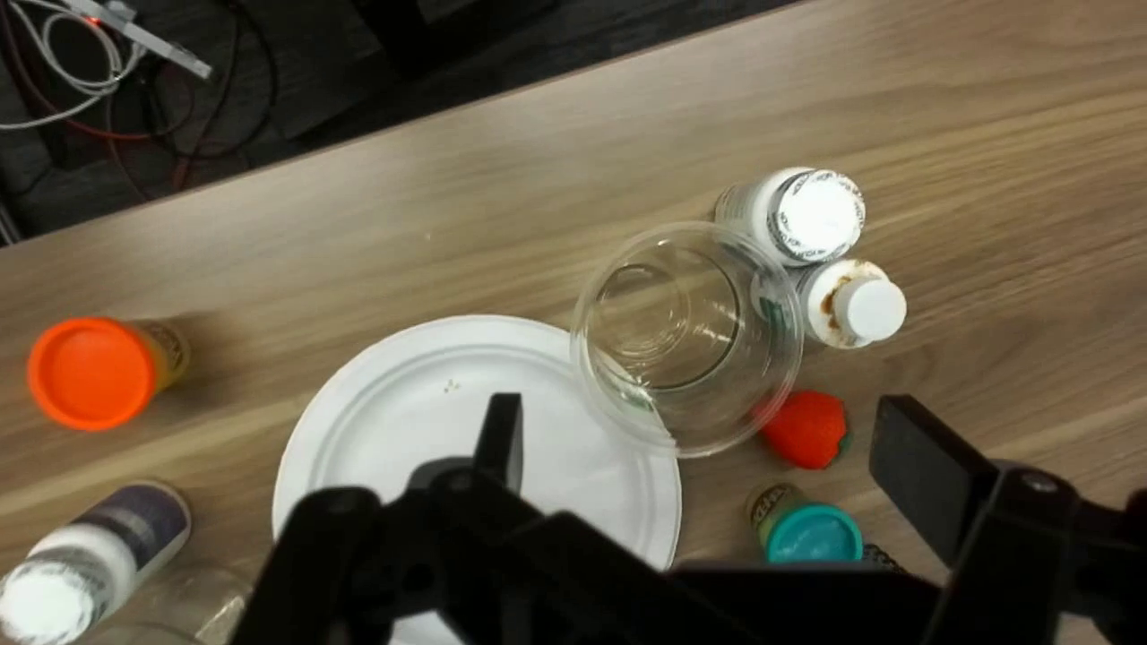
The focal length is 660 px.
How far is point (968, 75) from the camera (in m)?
0.37
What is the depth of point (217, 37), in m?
1.31
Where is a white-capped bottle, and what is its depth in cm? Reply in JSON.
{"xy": [798, 209], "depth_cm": 28.4}
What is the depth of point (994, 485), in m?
0.12
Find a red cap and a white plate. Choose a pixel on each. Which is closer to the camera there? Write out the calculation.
Red cap: pixel (90, 364), depth ≈ 29.8 cm
White plate: pixel (396, 413), depth ≈ 36.3 cm
Comparison: 29.8 < 36.3
Answer: red cap
